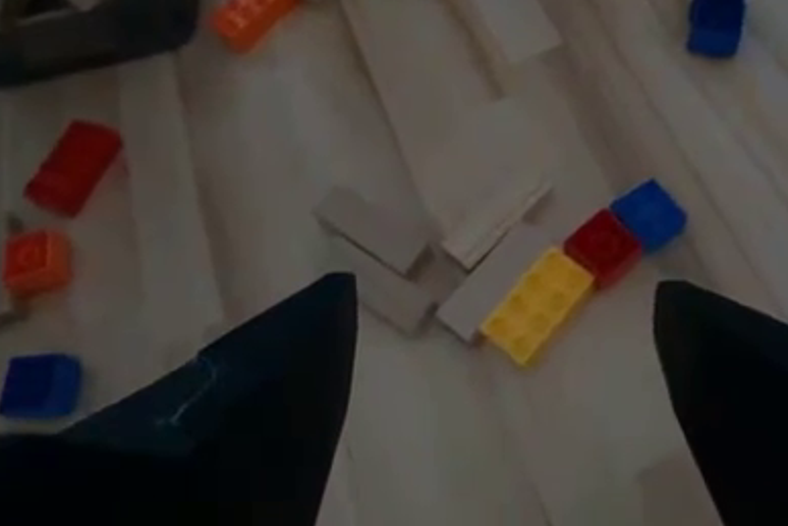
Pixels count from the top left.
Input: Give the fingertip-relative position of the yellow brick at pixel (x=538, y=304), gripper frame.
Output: The yellow brick at pixel (x=538, y=304) is 0.037 metres right, 0.132 metres down and 0.221 metres forward.
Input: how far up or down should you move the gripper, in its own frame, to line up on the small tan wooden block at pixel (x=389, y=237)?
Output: In the end effector's frame, the vertical correction needed to align with the small tan wooden block at pixel (x=389, y=237) is 0.113 metres down.
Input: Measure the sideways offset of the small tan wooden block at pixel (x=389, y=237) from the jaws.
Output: Roughly 0.048 metres left.
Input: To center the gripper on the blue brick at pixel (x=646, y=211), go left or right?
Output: The answer is right.
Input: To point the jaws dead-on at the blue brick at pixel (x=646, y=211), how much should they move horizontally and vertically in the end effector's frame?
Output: The sideways and vertical offset from the gripper's axis to the blue brick at pixel (x=646, y=211) is 0.101 metres right and 0.091 metres down.
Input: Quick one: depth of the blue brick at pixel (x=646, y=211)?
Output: It's 0.379 metres away.
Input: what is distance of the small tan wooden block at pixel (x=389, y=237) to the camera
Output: The depth is 0.398 metres.
